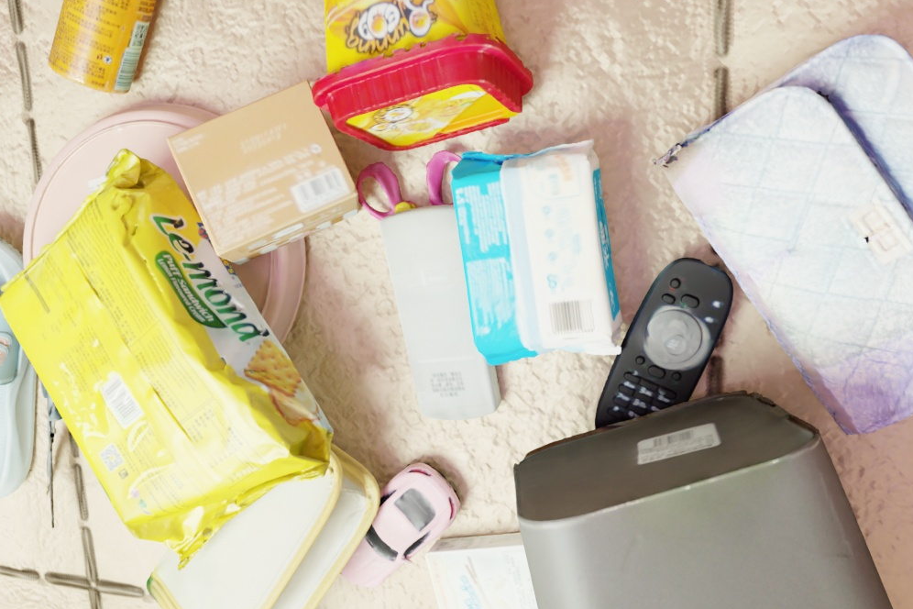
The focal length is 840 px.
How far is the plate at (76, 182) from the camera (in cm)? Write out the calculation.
Opposite edges: (38, 180), (308, 264)
Actual size across the view ≈ 21.0 cm
Size in pixels = √((308 − 38)² + (264 − 180)²) = 283 px
Depth = focal length × actual size ÷ size in pixels = 840 × 21.0 ÷ 283 = 62.3 cm
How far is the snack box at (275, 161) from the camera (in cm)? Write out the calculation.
Opposite edges: (193, 204), (336, 143)
Actual size across the view ≈ 10.1 cm
Size in pixels = √((336 − 193)² + (204 − 143)²) = 155 px
Depth = focal length × actual size ÷ size in pixels = 840 × 10.1 ÷ 155 = 54.7 cm
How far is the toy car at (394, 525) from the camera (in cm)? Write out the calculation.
Opposite edges: (441, 473), (352, 583)
Actual size across the view ≈ 10.4 cm
Size in pixels = √((441 − 352)² + (583 − 473)²) = 141 px
Depth = focal length × actual size ÷ size in pixels = 840 × 10.4 ÷ 141 = 62.0 cm
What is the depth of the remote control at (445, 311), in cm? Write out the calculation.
Opposite edges: (417, 208), (463, 419)
Actual size across the view ≈ 14.7 cm
Size in pixels = √((463 − 417)² + (419 − 208)²) = 216 px
Depth = focal length × actual size ÷ size in pixels = 840 × 14.7 ÷ 216 = 57.2 cm
